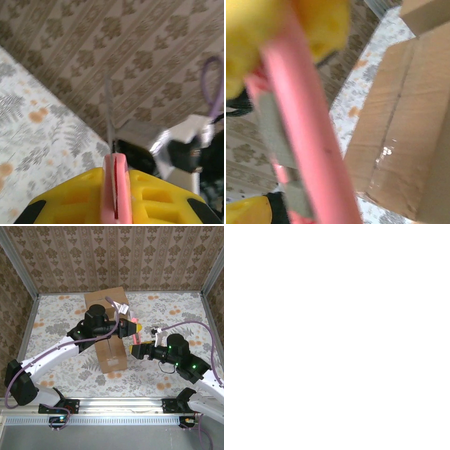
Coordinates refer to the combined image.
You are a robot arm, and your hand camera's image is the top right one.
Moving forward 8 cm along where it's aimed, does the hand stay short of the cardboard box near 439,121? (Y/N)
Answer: Y
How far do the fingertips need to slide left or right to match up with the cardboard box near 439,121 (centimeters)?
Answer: Right 7.5 cm
